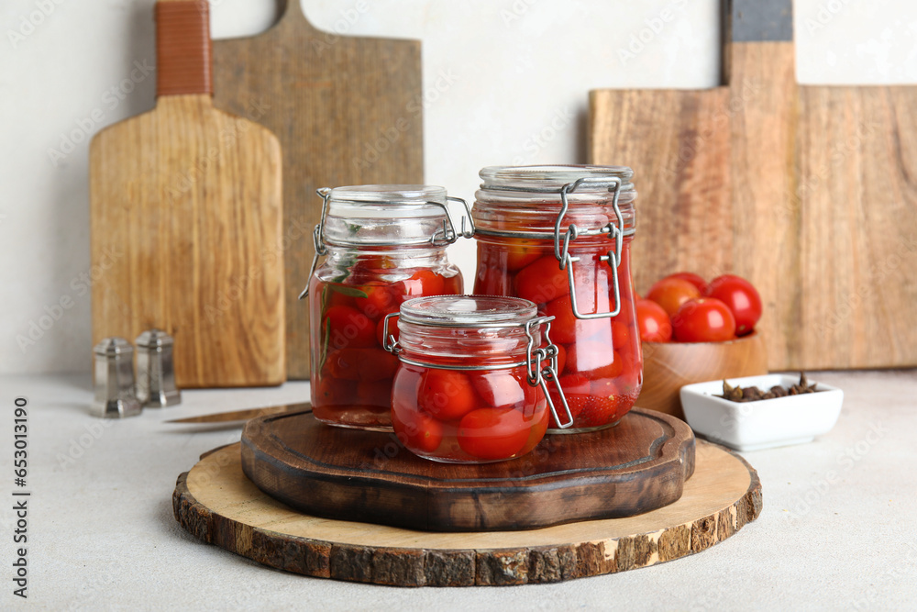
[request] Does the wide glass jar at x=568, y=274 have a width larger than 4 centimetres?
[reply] yes
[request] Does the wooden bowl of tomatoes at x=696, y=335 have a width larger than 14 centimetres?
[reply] no
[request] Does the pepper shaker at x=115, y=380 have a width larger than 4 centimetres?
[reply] no
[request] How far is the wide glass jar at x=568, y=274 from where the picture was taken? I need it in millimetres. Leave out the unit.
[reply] 715
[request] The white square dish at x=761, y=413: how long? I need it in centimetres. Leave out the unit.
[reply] 9.9
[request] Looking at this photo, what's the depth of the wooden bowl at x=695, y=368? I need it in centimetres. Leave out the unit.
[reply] 90.6
